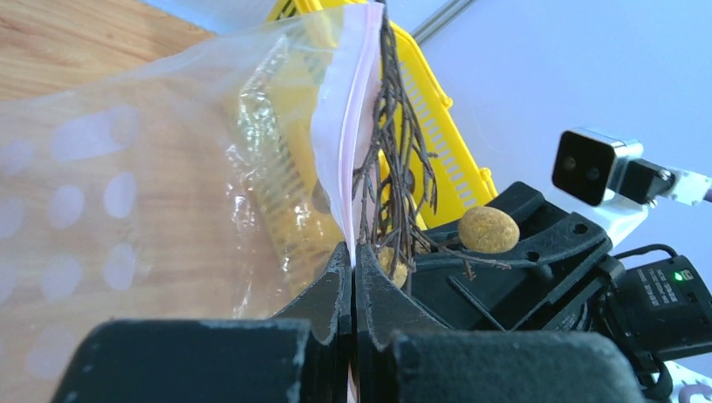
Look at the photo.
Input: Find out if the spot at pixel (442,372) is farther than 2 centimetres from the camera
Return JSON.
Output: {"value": true}
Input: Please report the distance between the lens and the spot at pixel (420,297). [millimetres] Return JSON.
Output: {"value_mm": 190}
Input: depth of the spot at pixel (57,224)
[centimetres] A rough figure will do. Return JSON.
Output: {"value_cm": 35}
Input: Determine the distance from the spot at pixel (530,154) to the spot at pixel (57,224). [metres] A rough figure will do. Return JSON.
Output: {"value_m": 0.76}
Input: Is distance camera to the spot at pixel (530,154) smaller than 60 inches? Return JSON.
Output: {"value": true}
